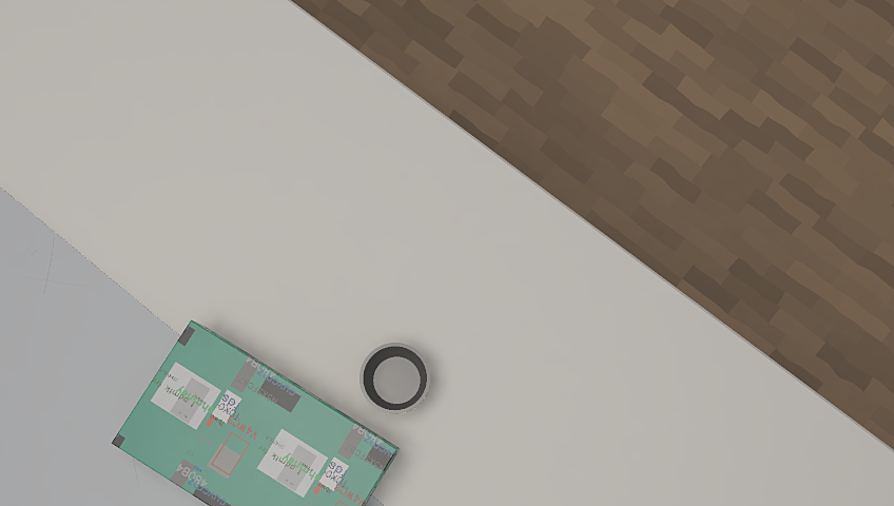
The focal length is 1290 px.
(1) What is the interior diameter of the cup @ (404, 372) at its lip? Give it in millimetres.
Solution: 44
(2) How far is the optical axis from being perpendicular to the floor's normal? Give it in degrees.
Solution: 82
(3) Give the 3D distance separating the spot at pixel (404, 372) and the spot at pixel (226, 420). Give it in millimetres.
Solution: 132
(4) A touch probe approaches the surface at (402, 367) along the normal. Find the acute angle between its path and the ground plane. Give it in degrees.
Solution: 90
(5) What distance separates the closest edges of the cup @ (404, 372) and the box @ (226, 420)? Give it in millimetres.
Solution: 15
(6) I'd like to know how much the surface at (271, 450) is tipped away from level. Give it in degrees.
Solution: 0
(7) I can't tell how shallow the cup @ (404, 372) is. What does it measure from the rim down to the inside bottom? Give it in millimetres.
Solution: 31
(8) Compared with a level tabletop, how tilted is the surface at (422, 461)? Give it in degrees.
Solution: 0
